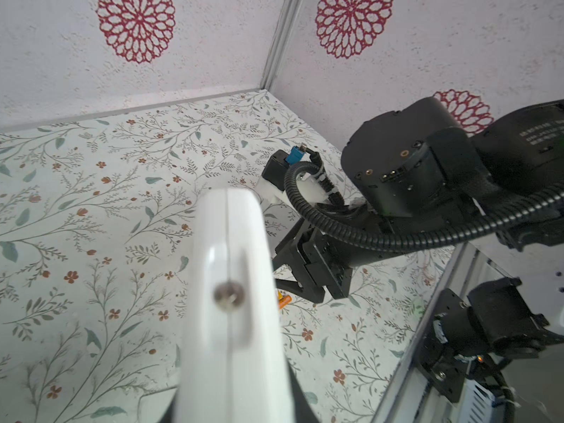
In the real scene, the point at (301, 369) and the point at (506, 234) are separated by 276 mm, point to point.
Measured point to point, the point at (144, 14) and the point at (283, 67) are 478 mm apart.
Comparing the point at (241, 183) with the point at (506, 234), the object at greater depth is the point at (241, 183).
